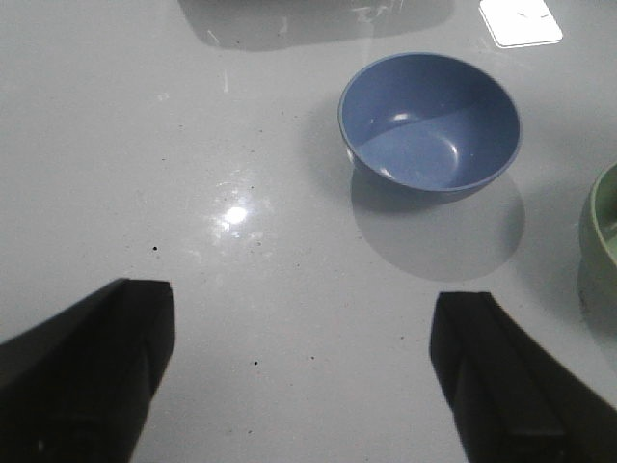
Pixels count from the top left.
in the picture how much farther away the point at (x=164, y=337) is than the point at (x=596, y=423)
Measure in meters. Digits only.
0.032

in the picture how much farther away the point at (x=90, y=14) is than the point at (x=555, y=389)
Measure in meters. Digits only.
0.421

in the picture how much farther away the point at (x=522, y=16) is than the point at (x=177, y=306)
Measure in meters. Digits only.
0.162

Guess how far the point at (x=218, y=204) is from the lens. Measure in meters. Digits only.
0.378

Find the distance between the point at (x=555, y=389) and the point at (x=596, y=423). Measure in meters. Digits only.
0.008

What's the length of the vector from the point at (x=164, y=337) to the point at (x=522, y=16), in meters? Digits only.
0.521

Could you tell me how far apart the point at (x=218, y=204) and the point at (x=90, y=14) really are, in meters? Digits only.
0.281

